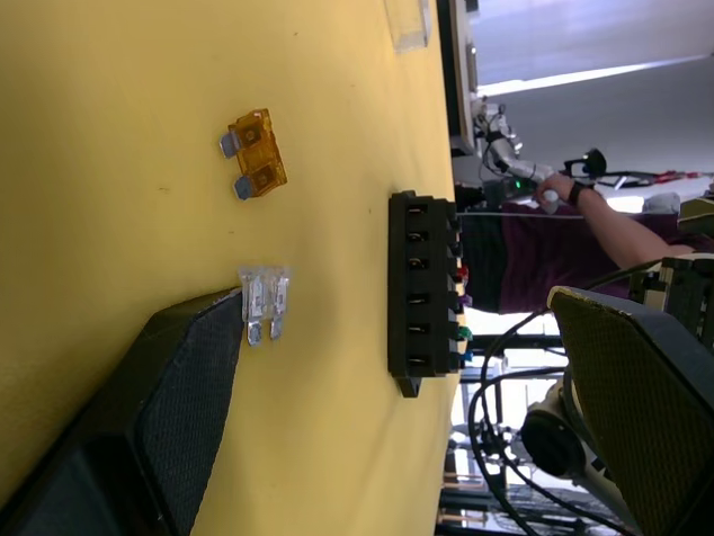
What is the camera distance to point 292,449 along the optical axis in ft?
0.380

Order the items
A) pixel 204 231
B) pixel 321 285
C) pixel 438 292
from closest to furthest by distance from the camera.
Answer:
pixel 204 231, pixel 321 285, pixel 438 292

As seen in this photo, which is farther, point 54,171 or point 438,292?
point 438,292

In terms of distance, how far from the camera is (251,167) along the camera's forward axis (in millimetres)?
103

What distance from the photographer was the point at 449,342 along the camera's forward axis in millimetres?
211

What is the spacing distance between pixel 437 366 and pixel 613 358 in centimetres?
13.6

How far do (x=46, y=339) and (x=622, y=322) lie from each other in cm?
8.9

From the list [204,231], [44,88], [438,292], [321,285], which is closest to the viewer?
[44,88]

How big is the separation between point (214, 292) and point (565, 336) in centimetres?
7.6

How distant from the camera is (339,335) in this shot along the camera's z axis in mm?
155

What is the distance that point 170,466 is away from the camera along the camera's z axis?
6.1 centimetres

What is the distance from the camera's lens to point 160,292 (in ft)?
0.259

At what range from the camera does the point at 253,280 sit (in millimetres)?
102

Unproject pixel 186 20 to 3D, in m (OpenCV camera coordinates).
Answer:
(-0.035, -0.050, 0.088)

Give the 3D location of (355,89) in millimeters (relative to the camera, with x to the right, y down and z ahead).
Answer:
(-1, -78, 193)

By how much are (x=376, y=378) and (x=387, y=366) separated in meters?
0.018

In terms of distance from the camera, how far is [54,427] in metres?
0.060

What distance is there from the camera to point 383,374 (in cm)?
20.7

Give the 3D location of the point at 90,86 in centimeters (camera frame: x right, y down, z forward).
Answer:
(-4.1, -2.8, 6.6)

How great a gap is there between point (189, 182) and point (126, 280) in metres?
0.024

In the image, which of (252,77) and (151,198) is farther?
(252,77)

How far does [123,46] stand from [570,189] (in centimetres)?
102.2
